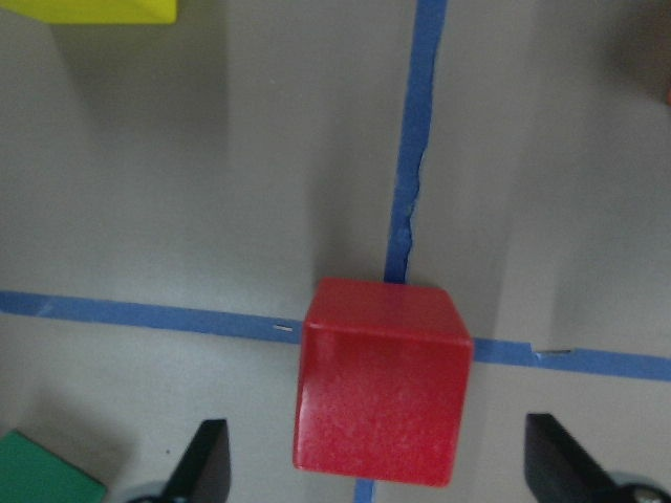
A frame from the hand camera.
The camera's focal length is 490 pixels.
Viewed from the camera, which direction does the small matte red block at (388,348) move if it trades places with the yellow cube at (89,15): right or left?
left

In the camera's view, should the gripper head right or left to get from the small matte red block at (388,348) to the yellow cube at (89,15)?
left

